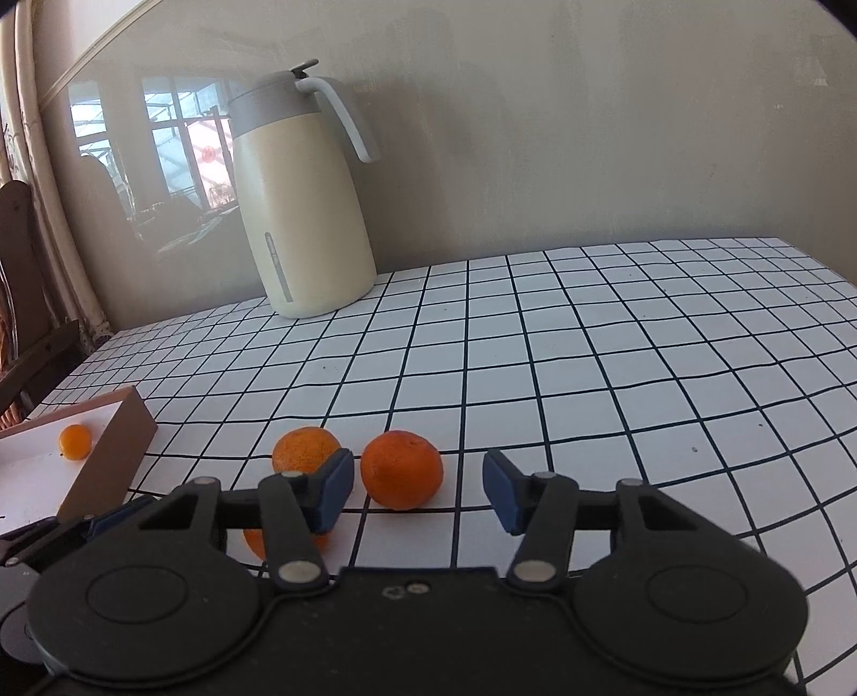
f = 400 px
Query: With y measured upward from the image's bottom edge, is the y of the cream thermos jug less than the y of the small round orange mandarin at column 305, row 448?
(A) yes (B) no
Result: (B) no
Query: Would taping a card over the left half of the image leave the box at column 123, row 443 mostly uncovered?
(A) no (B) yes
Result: (A) no
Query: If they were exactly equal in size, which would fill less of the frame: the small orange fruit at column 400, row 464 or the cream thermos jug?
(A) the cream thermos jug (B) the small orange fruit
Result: (A) the cream thermos jug
